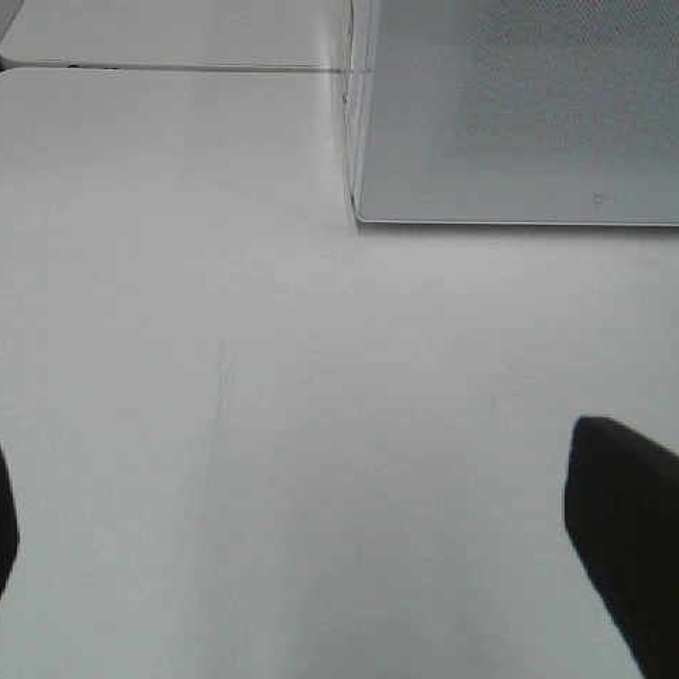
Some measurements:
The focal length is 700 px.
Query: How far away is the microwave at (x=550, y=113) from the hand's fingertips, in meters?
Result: 0.42 m
